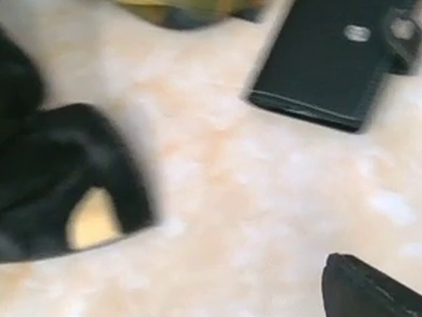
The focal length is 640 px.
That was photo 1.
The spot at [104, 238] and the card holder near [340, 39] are 18 centimetres apart.
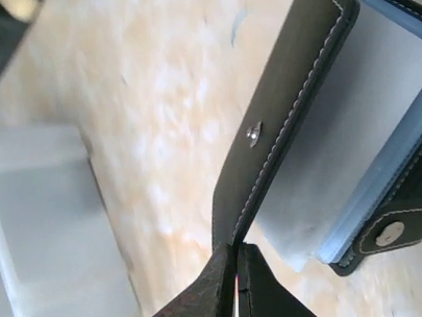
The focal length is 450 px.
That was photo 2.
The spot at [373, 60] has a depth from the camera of 12 centimetres.
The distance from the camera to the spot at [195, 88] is 25 centimetres.
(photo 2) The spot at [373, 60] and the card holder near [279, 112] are 3 centimetres apart.
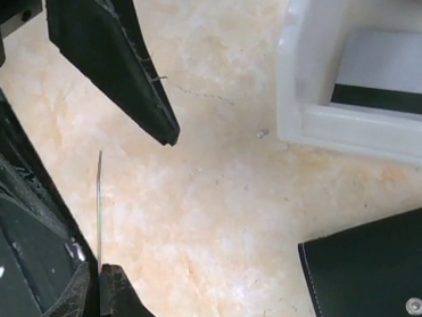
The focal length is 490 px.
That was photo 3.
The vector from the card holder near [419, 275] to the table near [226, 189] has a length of 13 centimetres.
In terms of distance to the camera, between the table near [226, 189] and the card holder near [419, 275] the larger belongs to the table.
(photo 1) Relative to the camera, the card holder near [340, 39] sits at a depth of 37 centimetres.
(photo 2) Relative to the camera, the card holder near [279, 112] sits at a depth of 12 centimetres.
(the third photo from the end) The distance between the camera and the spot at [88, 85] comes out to 46 centimetres.
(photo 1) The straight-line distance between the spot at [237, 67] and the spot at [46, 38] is 17 centimetres.
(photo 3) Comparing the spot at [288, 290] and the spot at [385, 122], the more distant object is the spot at [288, 290].
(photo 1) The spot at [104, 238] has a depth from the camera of 39 centimetres.
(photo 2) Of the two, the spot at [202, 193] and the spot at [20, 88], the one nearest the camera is the spot at [202, 193].
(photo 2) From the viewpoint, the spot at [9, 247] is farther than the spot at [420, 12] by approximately 16 centimetres.
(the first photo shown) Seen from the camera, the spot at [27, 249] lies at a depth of 41 centimetres.
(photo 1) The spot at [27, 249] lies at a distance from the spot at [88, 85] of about 13 centimetres.
